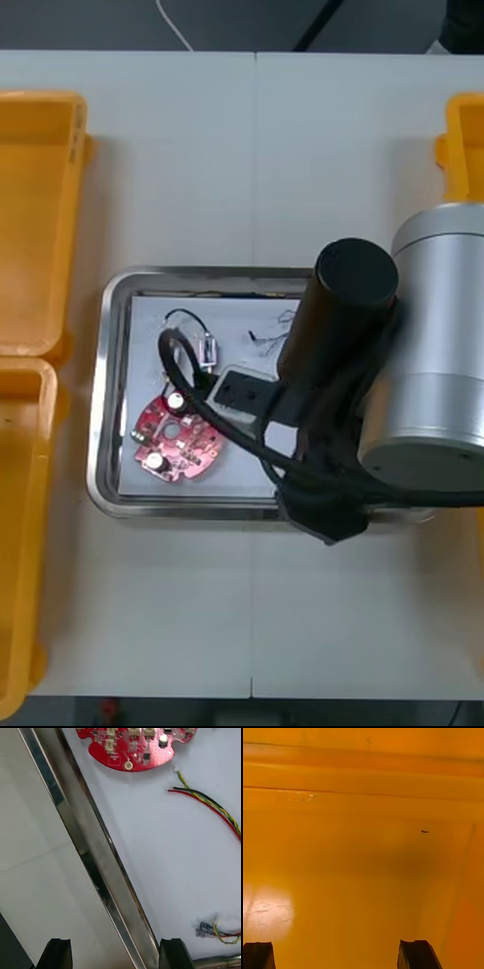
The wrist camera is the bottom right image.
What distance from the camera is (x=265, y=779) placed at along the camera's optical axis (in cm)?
16.0

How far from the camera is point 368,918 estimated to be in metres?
0.299

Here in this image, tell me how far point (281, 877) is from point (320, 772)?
5.27 inches

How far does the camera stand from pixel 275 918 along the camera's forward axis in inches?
11.10

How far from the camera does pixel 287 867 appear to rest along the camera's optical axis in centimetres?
25.9

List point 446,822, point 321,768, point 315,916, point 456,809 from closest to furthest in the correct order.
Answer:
point 321,768 < point 456,809 < point 446,822 < point 315,916

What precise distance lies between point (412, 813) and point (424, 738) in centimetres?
8.2

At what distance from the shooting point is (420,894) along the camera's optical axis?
297 mm

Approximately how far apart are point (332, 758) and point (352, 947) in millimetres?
205

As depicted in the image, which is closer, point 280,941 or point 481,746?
point 481,746

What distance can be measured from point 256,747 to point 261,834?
0.248 feet

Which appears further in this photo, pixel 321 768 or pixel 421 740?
pixel 421 740

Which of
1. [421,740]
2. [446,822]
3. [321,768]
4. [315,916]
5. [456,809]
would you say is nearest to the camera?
[321,768]

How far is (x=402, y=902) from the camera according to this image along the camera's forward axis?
298 millimetres

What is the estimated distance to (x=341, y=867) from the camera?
0.268 meters

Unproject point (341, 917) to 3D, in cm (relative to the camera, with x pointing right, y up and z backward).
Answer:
(-2.3, -7.0, -29.4)

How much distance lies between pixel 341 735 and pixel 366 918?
0.603 ft

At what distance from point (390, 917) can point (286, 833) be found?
141 mm

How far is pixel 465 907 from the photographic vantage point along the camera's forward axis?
29.3cm

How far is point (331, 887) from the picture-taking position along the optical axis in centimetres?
27.6

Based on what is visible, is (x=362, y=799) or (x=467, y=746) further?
(x=467, y=746)

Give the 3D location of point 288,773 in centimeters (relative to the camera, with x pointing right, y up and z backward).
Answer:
(-4.5, 4.5, -16.0)

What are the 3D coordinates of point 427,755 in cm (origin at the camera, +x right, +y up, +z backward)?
(5.4, 7.9, -23.3)
